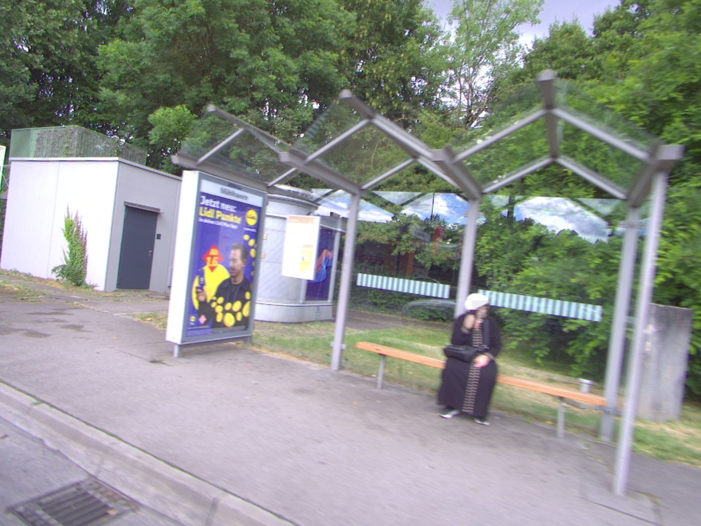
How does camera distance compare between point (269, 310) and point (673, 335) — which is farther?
point (269, 310)

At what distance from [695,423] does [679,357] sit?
80 centimetres

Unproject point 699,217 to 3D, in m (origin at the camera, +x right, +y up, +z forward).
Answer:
(5.08, 0.64, 6.64)

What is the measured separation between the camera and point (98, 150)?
1342 centimetres

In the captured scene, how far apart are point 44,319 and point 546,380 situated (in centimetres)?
799

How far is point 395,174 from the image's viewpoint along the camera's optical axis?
5.53 metres

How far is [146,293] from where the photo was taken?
12.1 m

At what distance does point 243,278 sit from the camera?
5.95m

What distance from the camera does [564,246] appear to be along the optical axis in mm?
8077

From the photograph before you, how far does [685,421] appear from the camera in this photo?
5747 mm

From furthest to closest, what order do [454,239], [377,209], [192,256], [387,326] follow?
[377,209] > [454,239] > [387,326] > [192,256]

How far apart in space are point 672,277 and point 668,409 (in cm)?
171

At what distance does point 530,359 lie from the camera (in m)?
8.96

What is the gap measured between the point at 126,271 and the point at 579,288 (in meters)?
10.8

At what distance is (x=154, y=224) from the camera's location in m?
12.2

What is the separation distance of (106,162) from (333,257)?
6524 millimetres

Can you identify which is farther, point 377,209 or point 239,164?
point 239,164

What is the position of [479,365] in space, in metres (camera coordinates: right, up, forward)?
(1.27, -0.98, 4.33)

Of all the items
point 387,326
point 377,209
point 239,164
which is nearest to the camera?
point 387,326

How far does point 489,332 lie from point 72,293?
10045 millimetres

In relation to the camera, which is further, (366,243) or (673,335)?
(366,243)

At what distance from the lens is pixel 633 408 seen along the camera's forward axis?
18.8 ft

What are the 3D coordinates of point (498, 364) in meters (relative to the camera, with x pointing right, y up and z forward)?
(1.48, -0.98, 4.41)
